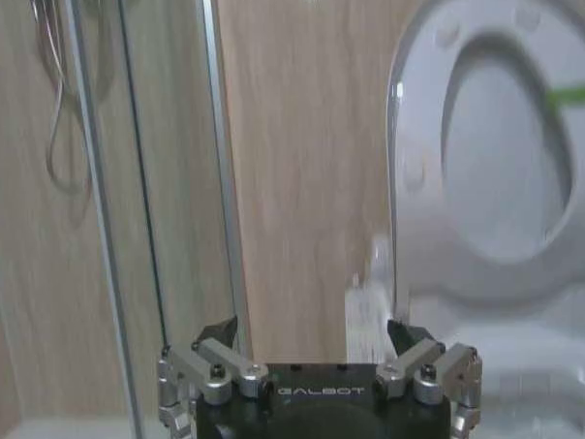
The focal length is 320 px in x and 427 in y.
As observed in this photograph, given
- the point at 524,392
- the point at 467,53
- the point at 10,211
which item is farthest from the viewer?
the point at 10,211

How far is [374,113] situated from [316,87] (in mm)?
167

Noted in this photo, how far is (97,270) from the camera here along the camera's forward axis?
3.144 ft

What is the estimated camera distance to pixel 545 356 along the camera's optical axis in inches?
19.36

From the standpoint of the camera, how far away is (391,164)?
0.536 meters

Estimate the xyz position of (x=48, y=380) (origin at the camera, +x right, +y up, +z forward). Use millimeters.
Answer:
(-778, -386, 1005)

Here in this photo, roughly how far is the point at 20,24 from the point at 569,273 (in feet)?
4.628

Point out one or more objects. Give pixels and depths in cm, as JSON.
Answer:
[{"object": "lid", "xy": [502, 156], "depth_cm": 56.0}]

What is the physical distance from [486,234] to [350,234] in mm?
372

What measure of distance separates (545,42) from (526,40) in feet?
0.093

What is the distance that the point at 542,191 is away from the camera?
546 mm

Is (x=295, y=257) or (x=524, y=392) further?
(x=295, y=257)

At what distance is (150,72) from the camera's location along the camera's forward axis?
2.852 feet

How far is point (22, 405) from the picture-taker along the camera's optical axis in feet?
3.373

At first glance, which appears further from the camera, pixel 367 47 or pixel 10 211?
pixel 10 211

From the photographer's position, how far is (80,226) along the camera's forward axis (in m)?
0.959

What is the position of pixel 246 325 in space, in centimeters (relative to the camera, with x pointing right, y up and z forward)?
(-13.3, -22.7, 89.6)

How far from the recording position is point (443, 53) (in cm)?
54.3
